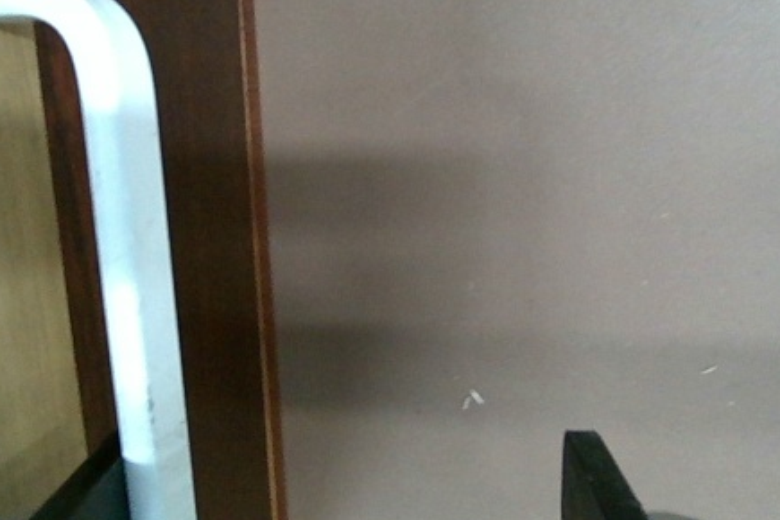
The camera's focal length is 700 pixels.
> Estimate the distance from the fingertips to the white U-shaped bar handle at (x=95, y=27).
~0.112 m
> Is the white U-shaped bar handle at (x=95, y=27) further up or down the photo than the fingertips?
up
